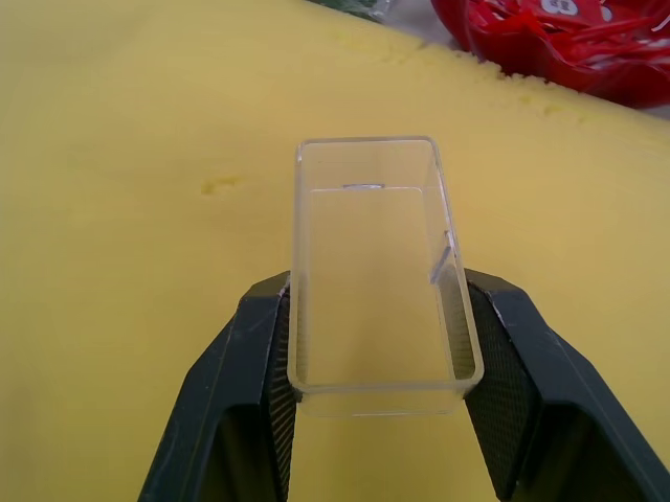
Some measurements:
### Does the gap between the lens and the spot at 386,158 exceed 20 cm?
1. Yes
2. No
2

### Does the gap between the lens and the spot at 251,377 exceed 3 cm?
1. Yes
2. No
1

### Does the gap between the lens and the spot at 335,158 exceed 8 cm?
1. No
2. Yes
2

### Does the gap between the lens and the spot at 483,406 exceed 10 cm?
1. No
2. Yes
1

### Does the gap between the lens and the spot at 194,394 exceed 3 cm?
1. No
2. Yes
2

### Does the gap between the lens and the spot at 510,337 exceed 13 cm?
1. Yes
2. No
2

